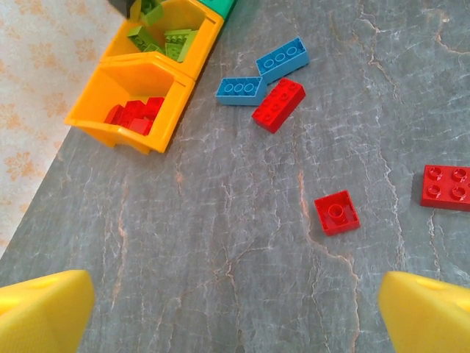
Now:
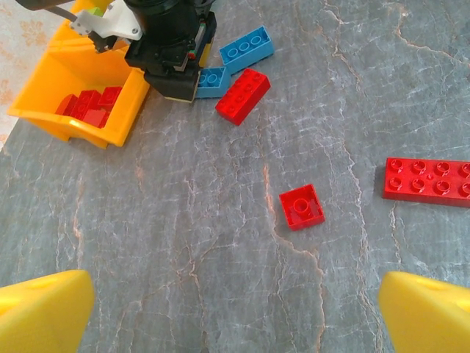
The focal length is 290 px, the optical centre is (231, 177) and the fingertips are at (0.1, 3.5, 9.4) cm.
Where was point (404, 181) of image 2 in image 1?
[443, 188]
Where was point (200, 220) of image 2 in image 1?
[237, 224]
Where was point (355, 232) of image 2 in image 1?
[391, 239]
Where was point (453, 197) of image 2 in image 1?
out of view
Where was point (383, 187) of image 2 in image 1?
[421, 195]
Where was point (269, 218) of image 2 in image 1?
[303, 223]
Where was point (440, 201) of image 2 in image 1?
out of view
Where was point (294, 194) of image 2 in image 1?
[329, 200]
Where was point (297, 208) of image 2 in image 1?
[332, 214]
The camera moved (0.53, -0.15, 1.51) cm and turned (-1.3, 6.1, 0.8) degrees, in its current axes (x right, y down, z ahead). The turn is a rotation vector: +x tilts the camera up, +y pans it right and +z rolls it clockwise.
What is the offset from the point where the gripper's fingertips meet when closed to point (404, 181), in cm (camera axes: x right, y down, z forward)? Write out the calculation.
Match in image 1: (443, 188)
Lens distortion: small
Without the rotation = (443, 188) rotated by (1.3, -6.1, -0.8) degrees = (399, 178)
Disparity in x = 399 - 404 = -5 px, too small to triangulate
Depth by eye ≈ 23.7 cm
Right of the camera ≈ 14.3 cm
Down from the camera ≈ 0.3 cm
From the fingertips = (right, down, depth) - fingertips = (14.3, 0.3, 23.7) - (0.1, 3.5, 9.4) = (14.2, -3.2, 14.3) cm
Would the fingertips close on that exact spot? no
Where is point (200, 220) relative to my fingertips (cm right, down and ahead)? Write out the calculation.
Match in image 1: (237, 224)
Lens distortion: small
Without the rotation = (237, 224) rotated by (1.3, -6.1, -0.8) degrees = (207, 218)
Disparity in x = 207 - 200 = 7 px, too small to triangulate
Depth by eye ≈ 31.3 cm
Right of the camera = (x - centre x) · depth / focal length = (200 - 231) · 31.3 / 290 = -3.3 cm
Down from the camera = (y - centre y) · depth / focal length = (220 - 177) · 31.3 / 290 = 4.6 cm
From the fingertips = (right, down, depth) - fingertips = (-3.3, 4.6, 31.3) - (0.1, 3.5, 9.4) = (-3.4, 1.1, 21.9) cm
Would the fingertips close on that exact spot? no
